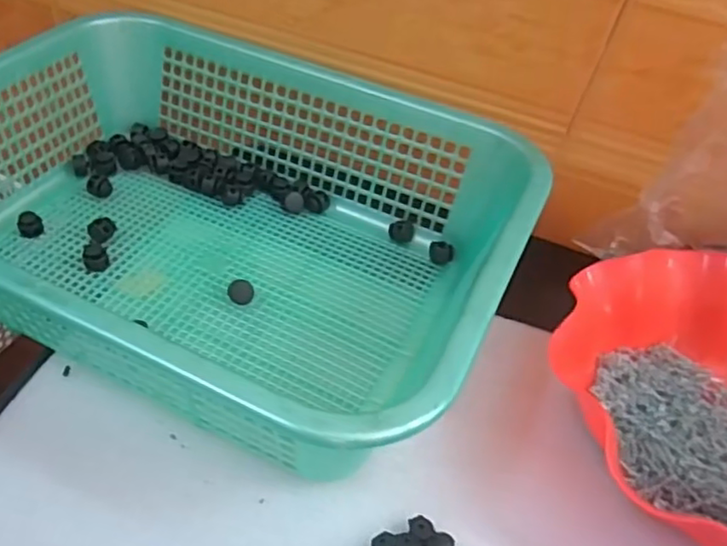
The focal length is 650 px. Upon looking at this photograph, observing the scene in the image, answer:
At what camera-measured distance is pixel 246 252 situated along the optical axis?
48.3cm

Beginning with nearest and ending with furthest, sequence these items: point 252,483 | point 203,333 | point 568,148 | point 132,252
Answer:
point 252,483 → point 203,333 → point 132,252 → point 568,148

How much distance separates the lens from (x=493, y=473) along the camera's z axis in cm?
38.5

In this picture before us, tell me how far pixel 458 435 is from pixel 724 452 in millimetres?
159

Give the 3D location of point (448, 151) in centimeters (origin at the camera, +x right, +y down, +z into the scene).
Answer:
(6.1, -8.8, 49.3)

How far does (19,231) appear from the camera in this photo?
1.518ft

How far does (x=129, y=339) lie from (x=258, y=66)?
0.996ft

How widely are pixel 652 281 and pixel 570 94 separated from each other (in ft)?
0.47

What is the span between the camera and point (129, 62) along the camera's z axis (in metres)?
0.54

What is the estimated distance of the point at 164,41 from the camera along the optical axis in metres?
0.54

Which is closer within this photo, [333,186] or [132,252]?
[132,252]

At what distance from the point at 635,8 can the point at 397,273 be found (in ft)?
0.74

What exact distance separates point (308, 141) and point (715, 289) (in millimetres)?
309

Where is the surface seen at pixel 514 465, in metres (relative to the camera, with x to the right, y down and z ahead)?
(0.089, 0.114, 0.390)

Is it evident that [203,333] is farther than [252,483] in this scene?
Yes

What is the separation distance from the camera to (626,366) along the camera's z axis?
43.2cm

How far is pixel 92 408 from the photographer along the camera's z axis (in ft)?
1.22

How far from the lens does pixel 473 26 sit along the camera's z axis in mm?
480

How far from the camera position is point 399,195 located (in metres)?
0.52

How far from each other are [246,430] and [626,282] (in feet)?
0.88

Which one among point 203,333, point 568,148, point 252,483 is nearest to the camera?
point 252,483

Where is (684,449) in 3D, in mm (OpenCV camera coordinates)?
(190, 106, 403)
